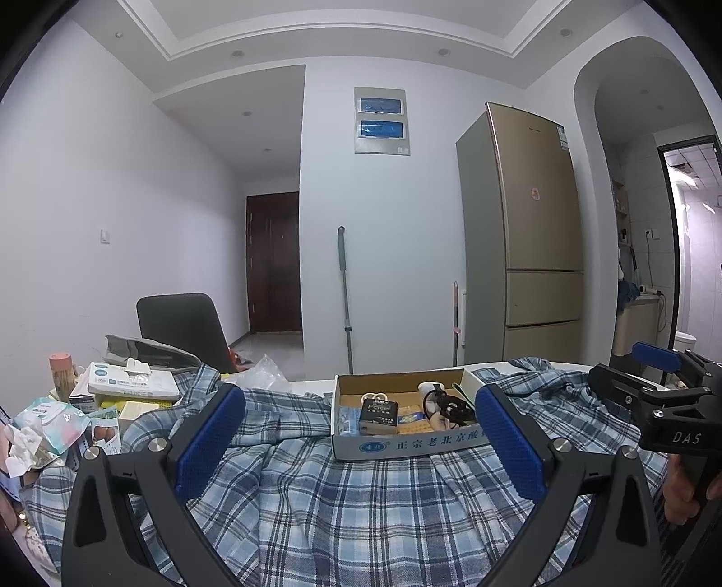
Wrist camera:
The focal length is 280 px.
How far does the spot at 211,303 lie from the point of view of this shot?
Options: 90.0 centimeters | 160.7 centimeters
90.0 centimeters
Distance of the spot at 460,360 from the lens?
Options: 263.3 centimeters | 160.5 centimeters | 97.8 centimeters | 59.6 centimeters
160.5 centimeters
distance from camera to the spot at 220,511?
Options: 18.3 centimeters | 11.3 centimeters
18.3 centimeters
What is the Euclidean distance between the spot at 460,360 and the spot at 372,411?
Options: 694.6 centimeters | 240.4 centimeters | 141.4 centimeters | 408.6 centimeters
141.4 centimeters
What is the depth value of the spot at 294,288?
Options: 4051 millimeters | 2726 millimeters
4051 millimeters
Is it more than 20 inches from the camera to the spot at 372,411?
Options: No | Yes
No
